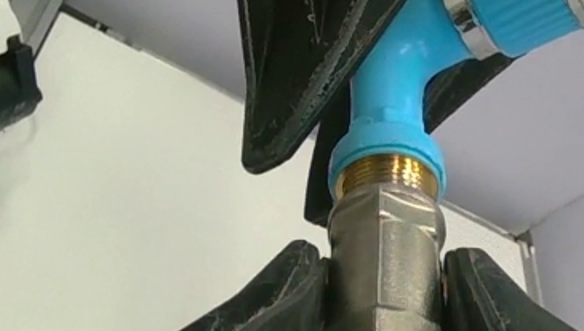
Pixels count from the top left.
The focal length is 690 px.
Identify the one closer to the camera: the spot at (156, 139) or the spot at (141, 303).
spot at (141, 303)
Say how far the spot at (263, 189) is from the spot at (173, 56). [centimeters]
20.2
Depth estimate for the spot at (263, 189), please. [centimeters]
78.2
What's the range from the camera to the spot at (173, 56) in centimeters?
85.2
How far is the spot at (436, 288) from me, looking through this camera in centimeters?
12.9
